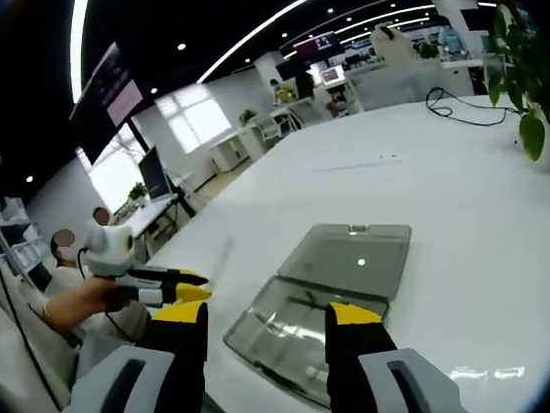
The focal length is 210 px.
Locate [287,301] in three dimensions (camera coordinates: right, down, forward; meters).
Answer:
(0.019, 0.136, 0.281)

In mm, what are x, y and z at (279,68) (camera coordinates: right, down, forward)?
(114, -2554, 3283)

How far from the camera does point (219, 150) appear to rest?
180.41 inches

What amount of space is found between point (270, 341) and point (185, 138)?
5.228 metres

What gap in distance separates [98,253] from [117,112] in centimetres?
79.3

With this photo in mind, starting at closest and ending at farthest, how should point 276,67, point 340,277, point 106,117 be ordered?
point 340,277 < point 106,117 < point 276,67

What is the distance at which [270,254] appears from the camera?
39.6 cm

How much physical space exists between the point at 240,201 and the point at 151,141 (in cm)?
462.0

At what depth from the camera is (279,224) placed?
1.535ft

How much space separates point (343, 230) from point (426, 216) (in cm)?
14.2

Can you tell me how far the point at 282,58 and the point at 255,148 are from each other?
11.017ft

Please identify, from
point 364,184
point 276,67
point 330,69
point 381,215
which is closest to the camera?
point 381,215

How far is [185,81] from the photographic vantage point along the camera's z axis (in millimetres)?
4445

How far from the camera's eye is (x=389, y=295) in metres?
0.175

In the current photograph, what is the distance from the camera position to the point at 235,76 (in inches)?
211.33

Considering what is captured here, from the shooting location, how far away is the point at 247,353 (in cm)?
22.8

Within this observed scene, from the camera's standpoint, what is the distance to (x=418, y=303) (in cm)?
18.0

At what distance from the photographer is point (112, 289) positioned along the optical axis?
0.680ft

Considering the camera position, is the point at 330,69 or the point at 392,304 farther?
the point at 330,69

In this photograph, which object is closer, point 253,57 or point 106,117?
point 106,117

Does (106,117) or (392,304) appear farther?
(106,117)

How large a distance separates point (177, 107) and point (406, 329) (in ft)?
18.596

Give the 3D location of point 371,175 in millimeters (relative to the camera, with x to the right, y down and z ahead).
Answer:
(222, -71, 446)
